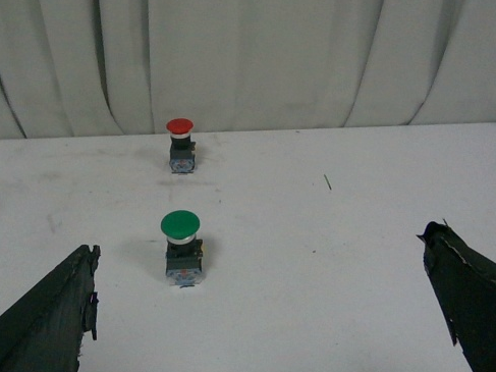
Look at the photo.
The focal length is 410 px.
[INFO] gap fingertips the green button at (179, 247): 30 cm
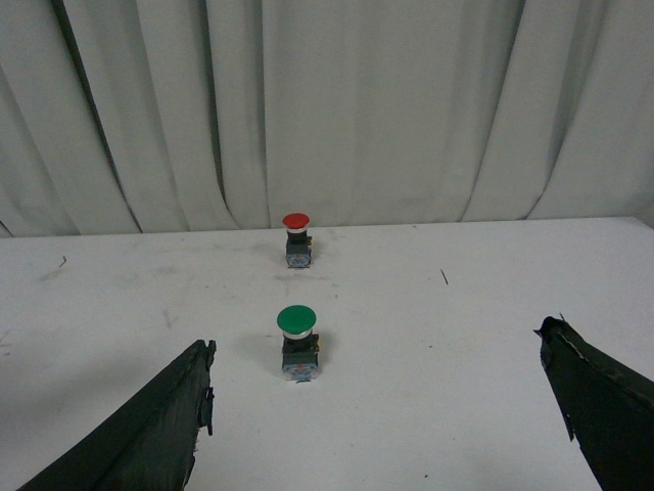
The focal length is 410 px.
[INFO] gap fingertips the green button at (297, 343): 30 cm
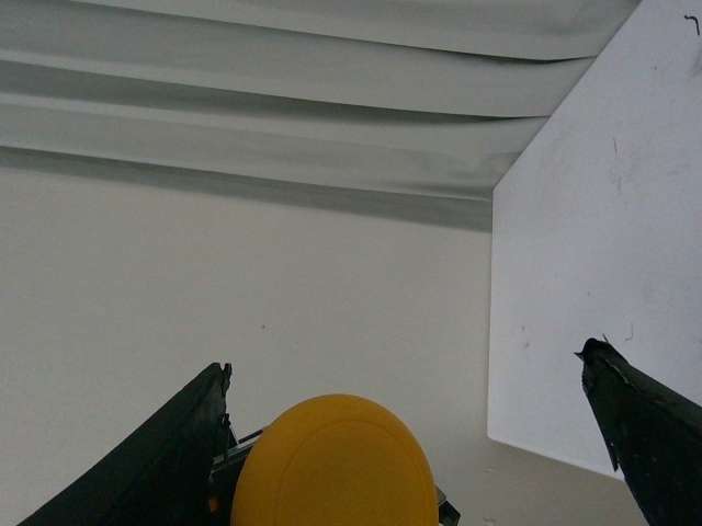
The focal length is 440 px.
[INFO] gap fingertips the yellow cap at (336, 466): 3 cm
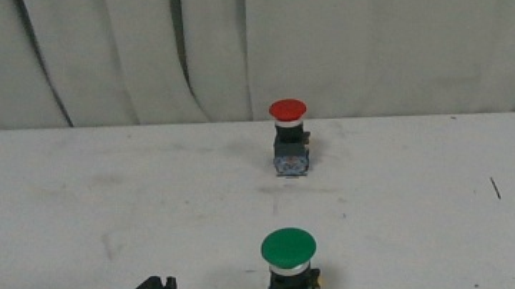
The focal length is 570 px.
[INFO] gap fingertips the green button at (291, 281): 30 cm
